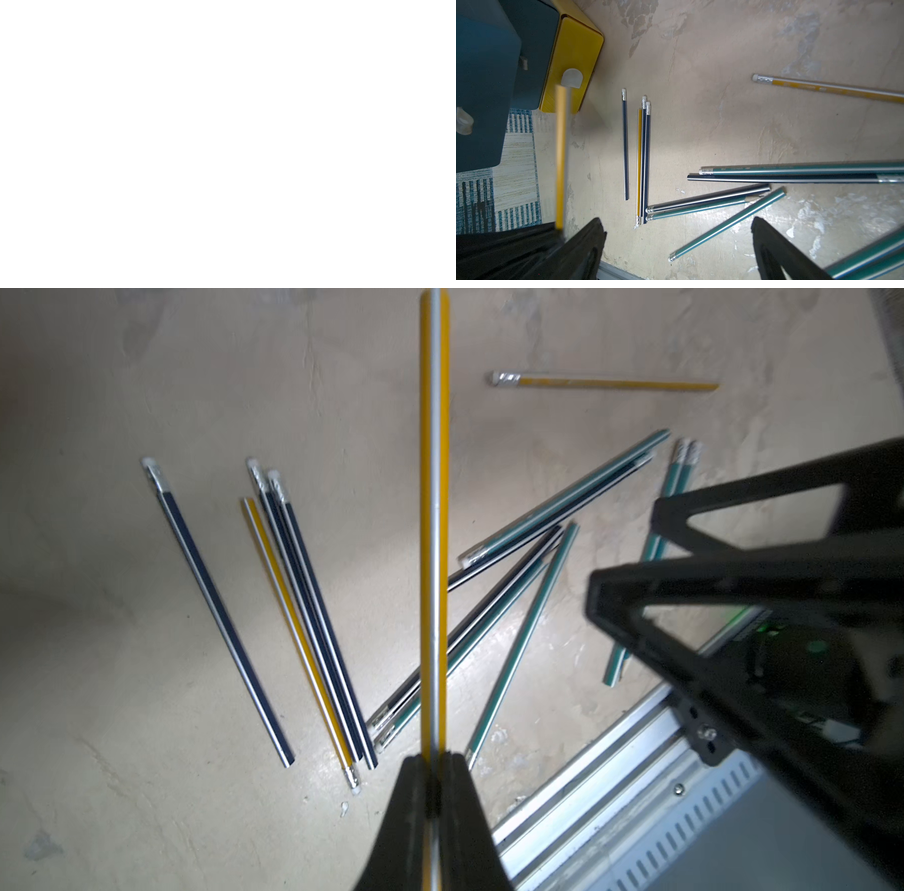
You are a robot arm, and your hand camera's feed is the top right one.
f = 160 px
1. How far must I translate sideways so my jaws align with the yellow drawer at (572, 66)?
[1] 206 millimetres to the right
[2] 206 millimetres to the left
[2] 206 millimetres to the left
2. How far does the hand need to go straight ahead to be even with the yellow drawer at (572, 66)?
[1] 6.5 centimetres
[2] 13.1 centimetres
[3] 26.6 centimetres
[3] 26.6 centimetres
